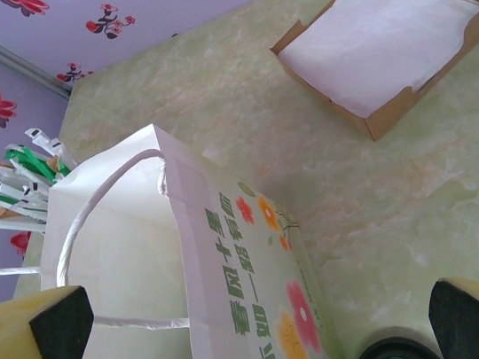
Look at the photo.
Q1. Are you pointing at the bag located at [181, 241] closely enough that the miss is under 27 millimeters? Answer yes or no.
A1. No

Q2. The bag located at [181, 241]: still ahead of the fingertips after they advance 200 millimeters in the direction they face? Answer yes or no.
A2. No

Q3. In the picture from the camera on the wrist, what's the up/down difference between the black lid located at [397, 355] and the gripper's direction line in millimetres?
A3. down 223

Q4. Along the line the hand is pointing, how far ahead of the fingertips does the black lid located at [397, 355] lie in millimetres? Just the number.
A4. 145

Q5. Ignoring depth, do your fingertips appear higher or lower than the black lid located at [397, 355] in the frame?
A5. Higher

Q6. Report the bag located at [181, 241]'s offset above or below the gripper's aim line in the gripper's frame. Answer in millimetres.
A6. down 50

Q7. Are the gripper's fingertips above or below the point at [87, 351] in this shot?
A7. Above

